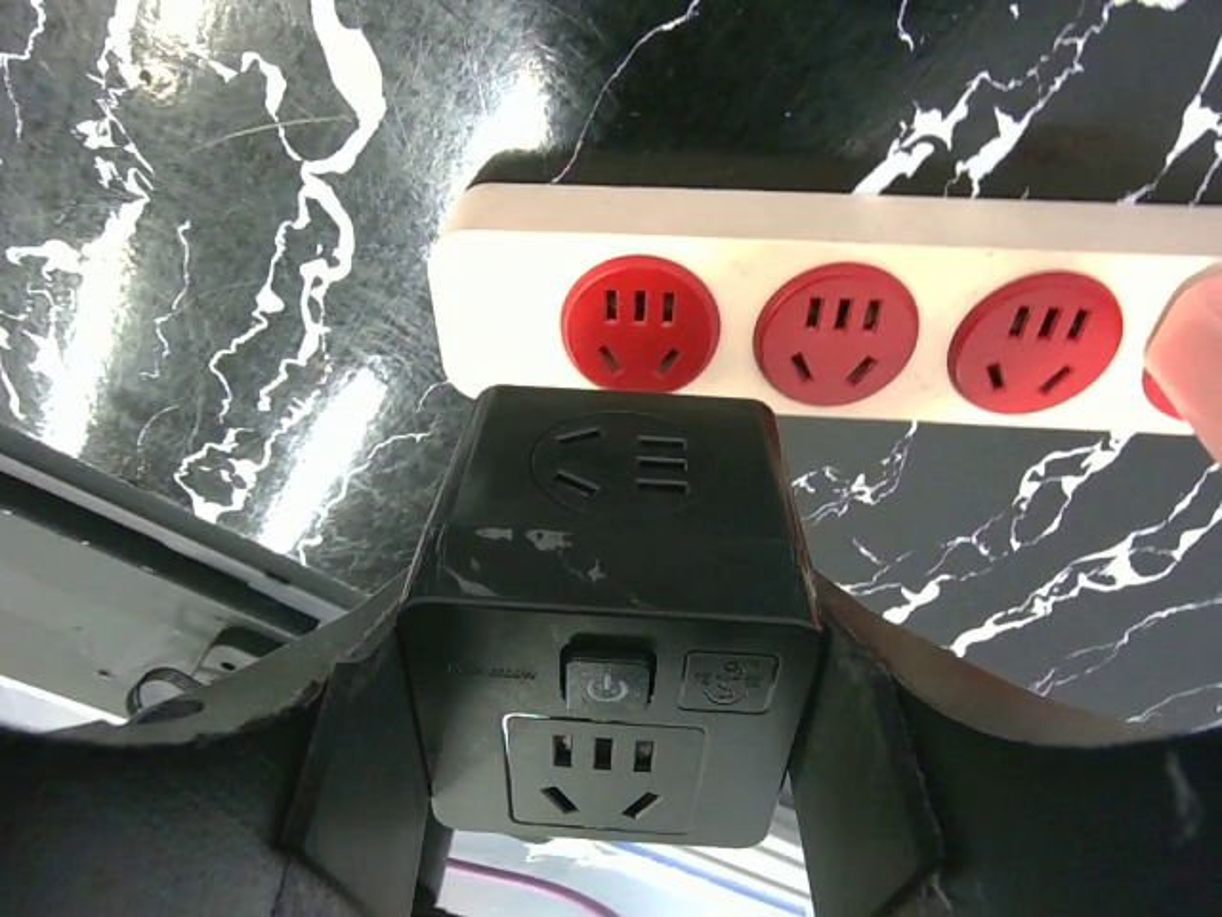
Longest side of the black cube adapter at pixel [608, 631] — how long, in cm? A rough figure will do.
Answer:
8 cm.
